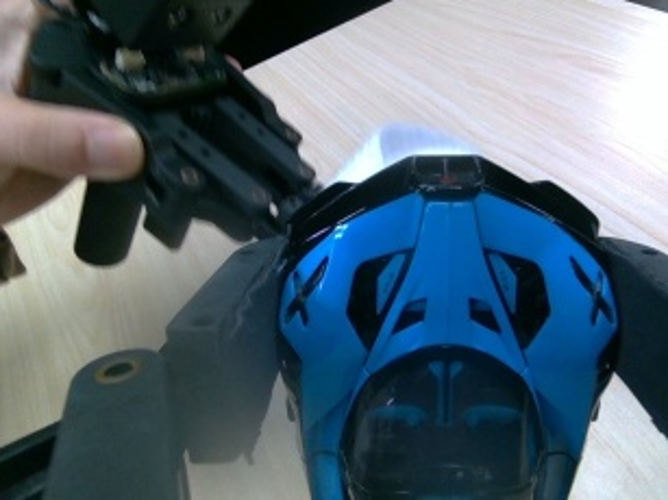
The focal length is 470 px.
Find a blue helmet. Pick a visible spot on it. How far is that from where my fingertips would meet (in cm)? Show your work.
Where the fingertips would meet: at (436, 266), depth ~ 11.2 cm
Blue helmet: at (449, 316), depth ~ 7.3 cm
Ahead = object depth - fingertip depth = 7.3 - 11.2 = -3.9 cm
Right of the fingertips ~ -0.1 cm
Down from the fingertips ~ 0.5 cm
Total distance = sqrt(ahead**2 + right**2 + down**2) = sqrt((-3.9)**2 + (-0.1)**2 + 0.5**2) = 3.9 cm
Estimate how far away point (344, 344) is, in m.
0.075
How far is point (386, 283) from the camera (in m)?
0.075
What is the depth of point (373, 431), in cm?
7.4
